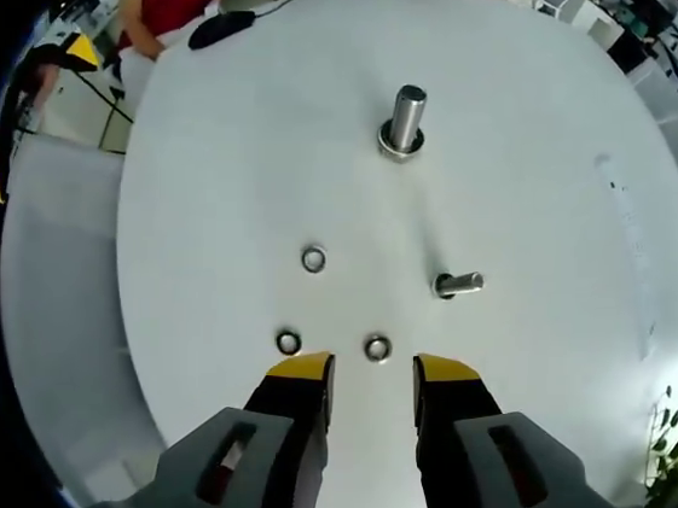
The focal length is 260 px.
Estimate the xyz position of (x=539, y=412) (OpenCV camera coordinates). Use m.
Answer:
(0.178, 0.150, 0.147)

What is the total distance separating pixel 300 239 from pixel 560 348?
0.25 m

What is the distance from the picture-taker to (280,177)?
0.20m

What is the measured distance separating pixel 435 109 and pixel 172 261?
28.0 cm

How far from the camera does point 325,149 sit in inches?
7.93

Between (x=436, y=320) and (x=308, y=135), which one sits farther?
(x=308, y=135)

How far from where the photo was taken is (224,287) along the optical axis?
0.19 m

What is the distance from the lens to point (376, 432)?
6.27 inches

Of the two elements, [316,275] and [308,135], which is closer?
[316,275]

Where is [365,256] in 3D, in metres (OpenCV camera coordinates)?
(0.019, 0.002, 0.183)

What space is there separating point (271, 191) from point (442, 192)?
5.42 inches

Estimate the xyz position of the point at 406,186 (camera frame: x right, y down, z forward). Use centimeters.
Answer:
(5.2, -5.3, 19.1)

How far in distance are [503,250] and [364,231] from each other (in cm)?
11.4

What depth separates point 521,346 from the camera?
16.1 centimetres

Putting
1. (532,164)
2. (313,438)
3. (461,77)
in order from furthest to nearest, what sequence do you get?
(461,77)
(532,164)
(313,438)

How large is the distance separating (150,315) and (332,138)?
9.17 inches

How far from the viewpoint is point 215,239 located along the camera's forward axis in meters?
0.20

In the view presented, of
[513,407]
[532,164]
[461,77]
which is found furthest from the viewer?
[461,77]

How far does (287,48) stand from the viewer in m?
0.23

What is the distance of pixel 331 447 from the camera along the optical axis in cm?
15.9

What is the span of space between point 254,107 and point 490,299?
275mm

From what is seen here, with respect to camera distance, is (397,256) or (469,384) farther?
(397,256)

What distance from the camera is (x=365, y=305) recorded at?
0.582 ft
